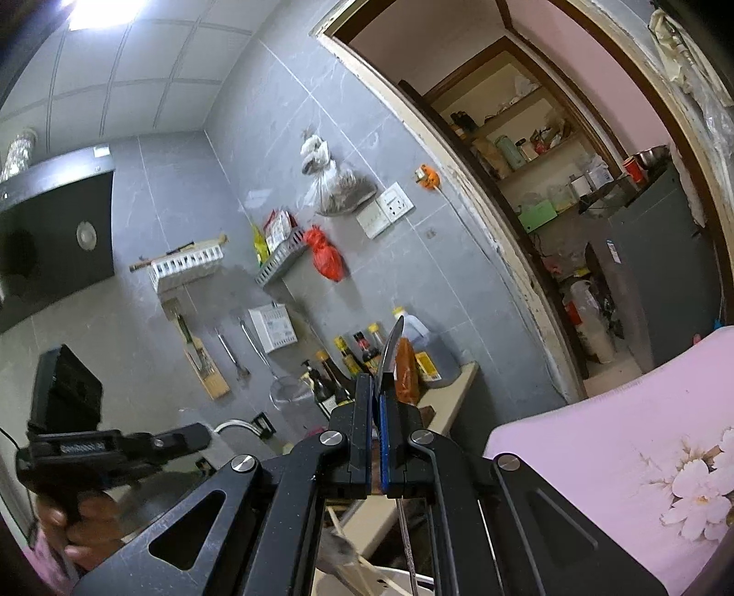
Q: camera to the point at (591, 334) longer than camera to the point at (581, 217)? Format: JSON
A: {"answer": true}
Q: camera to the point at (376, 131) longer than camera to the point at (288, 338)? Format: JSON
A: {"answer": false}
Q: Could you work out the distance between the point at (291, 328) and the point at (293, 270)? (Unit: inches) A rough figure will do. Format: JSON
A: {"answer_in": 9}
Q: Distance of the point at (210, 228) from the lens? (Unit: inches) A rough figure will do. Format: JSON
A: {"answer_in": 38}
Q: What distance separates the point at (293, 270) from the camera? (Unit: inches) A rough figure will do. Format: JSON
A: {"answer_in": 41}
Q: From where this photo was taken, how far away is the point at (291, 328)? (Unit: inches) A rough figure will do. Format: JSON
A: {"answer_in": 38}
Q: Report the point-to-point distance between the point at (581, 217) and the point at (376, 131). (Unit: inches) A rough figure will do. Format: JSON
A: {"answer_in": 41}
